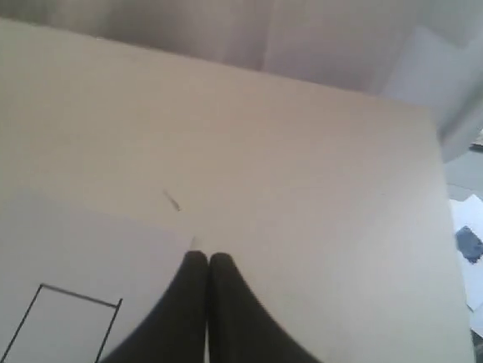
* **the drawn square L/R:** left
